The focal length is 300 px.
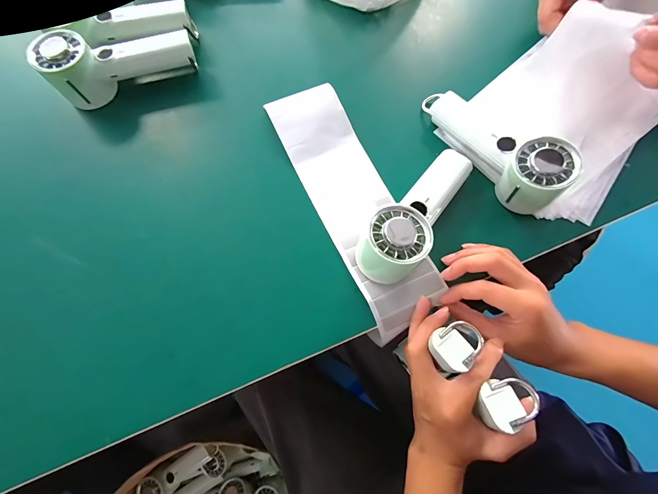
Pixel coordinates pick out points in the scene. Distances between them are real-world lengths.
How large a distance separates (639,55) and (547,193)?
187 millimetres

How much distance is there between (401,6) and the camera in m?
0.468

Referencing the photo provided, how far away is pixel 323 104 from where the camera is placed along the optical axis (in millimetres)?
376

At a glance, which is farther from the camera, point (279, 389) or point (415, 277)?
point (279, 389)

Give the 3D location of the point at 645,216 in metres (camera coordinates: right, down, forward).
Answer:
(1.237, -0.119, 1.181)

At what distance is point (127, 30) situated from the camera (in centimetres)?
38.7

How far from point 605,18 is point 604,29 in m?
0.010

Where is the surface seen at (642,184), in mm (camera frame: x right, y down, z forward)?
(389, -78, 374)

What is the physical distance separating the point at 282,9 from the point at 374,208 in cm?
36.8

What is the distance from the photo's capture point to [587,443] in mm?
351

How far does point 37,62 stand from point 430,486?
62.8 cm

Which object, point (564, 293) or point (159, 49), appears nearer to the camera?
point (159, 49)

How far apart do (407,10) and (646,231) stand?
1361mm

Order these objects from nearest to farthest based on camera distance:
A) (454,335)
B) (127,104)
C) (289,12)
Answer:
(454,335) < (127,104) < (289,12)

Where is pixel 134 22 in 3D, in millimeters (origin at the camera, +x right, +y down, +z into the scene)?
(-253, -292, 389)

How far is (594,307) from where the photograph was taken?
129.6 centimetres

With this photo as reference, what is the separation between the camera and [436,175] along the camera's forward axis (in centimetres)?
33.7

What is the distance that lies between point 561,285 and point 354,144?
1429 millimetres

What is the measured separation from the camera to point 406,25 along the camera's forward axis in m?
0.472

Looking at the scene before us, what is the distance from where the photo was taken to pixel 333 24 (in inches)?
18.14

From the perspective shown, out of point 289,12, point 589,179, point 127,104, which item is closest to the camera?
point 589,179

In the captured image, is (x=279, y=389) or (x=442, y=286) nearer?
(x=442, y=286)

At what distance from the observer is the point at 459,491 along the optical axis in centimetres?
30.1
